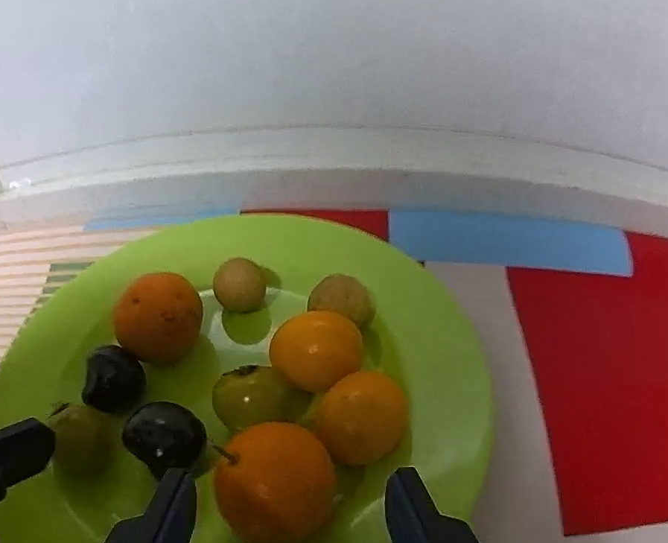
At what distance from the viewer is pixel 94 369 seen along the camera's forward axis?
6.58 inches

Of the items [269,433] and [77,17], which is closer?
[269,433]

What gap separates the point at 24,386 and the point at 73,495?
64mm

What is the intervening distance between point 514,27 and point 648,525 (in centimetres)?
24.4

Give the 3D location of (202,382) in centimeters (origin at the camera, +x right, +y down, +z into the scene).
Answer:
(-5.7, 4.7, 18.9)

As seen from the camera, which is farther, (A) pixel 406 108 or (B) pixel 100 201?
(B) pixel 100 201

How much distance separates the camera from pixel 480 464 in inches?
5.66

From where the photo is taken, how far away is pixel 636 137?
0.238 metres

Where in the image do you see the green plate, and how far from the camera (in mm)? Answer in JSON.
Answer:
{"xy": [441, 320], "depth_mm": 197}

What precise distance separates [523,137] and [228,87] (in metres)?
0.171

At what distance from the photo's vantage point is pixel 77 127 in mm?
251

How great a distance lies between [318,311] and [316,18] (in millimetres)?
153

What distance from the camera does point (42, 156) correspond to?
26.3cm

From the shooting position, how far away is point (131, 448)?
0.472ft

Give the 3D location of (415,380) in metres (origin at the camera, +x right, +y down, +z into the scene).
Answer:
(0.033, 0.043, 0.178)

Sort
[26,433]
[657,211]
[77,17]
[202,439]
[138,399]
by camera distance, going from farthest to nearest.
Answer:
[657,211], [77,17], [138,399], [202,439], [26,433]

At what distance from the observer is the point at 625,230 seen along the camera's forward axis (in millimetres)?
260

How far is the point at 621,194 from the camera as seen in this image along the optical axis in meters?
0.250
